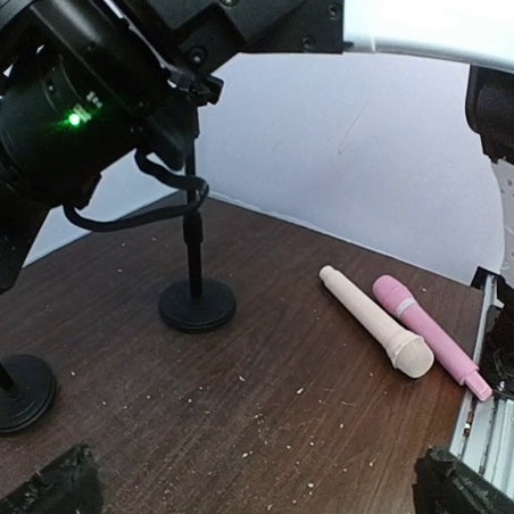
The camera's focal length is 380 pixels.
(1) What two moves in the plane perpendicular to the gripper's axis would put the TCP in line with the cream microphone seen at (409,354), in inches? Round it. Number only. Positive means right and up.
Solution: [7, -7]
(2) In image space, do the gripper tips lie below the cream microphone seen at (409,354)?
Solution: yes
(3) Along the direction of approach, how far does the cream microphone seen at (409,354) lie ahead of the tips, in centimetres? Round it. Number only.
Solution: 29
